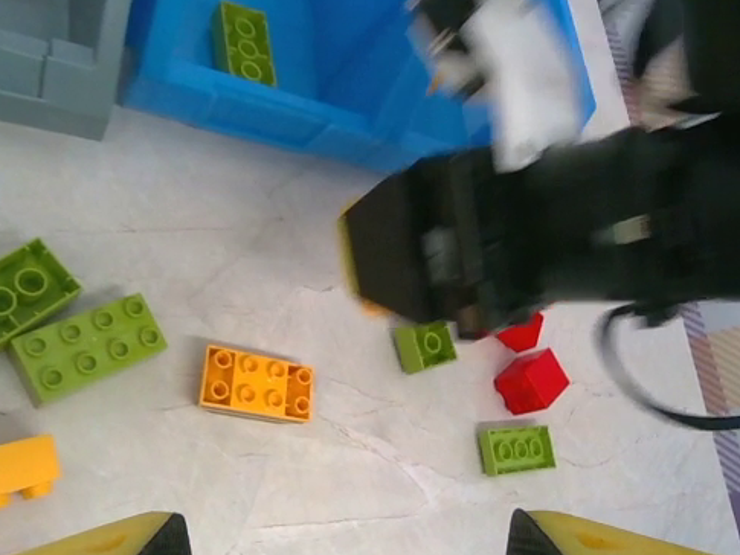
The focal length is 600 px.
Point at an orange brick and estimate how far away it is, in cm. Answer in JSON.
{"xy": [257, 381], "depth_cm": 32.0}
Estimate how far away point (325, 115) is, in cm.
35.3
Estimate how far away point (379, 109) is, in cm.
36.1
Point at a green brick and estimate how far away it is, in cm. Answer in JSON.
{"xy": [243, 40], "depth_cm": 37.8}
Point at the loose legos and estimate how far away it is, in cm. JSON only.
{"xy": [19, 324], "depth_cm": 26.6}
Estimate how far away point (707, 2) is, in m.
0.139
